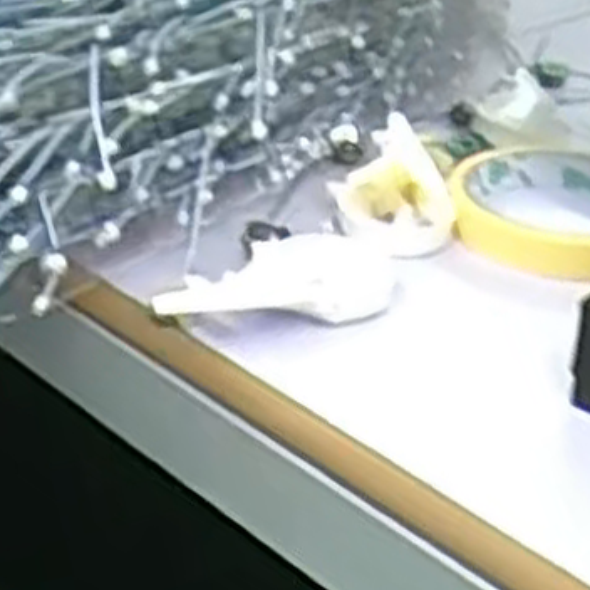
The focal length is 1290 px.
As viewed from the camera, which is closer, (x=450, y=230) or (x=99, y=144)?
(x=99, y=144)

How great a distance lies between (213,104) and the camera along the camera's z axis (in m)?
0.476

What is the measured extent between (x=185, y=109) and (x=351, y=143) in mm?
103

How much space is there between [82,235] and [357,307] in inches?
3.80

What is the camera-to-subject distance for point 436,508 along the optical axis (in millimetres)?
359

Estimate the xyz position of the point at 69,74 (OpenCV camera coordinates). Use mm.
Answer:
(-76, -74, 436)

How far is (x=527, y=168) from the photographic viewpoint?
1.783 feet

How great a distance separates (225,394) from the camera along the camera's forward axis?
16.54 inches

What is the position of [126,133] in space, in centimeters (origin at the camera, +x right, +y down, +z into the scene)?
(-5.7, -5.5, 44.0)

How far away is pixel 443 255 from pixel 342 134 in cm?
9.1

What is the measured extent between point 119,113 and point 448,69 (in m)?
0.237

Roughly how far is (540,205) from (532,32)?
203mm

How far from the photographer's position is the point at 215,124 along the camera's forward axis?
0.481 meters

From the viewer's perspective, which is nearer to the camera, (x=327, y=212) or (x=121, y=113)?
(x=121, y=113)

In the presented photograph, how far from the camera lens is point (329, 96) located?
55.3 cm

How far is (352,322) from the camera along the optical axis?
43.8cm

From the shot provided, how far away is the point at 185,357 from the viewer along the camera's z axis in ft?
1.419

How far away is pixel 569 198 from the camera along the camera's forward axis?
0.542 meters

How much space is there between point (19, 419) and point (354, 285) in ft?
1.908

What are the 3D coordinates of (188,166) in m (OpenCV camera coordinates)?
(-0.039, -0.047, 0.474)
